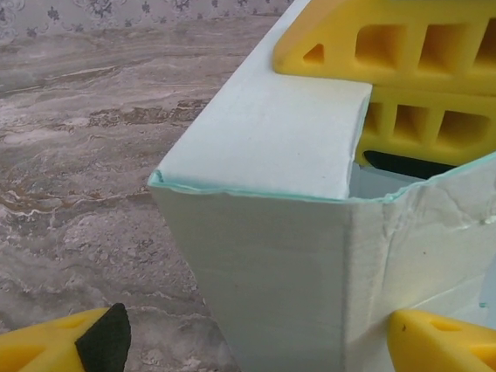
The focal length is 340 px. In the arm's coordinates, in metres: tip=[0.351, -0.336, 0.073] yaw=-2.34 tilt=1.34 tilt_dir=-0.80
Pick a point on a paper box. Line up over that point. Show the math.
Paper box: at (304, 245)
Spot straight below the gripper: (256, 327)
Offset right in the picture ~ 0.004 m
Offset up in the picture ~ -0.006 m, ignoring height (the point only appears above the landing spot because of the viewpoint)
Picture right, in the arm's axes = (cos(yaw), sin(yaw)) = (cos(-2.34), sin(-2.34)) = (-0.696, -0.718)
Picture up, in the arm's axes = (-sin(yaw), cos(yaw)) = (0.718, -0.696)
Move = offset right * picture right + offset up * picture up = 0.004 * (-0.696, -0.718) + (-0.006) * (0.718, -0.696) = (-0.007, 0.001) m
New position = tip + move = (0.351, -0.336) + (-0.007, 0.001) = (0.344, -0.335) m
Distance to move = sqrt((-0.007)**2 + 0.001**2) = 0.007 m
Lined up to begin with (within 0.02 m)? 0.007 < 0.02, so yes
